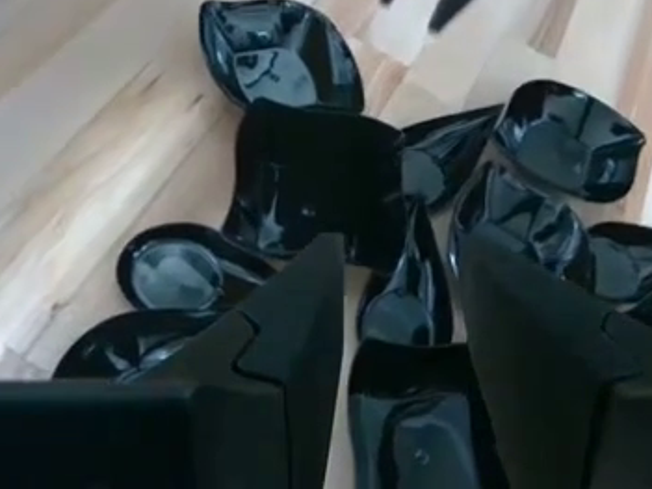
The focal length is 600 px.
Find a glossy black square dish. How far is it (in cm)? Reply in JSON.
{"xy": [316, 155], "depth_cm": 31.4}
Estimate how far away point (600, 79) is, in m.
0.444
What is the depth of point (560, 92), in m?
0.380
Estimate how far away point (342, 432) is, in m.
0.269
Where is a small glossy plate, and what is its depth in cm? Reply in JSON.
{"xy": [275, 45], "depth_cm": 34.8}
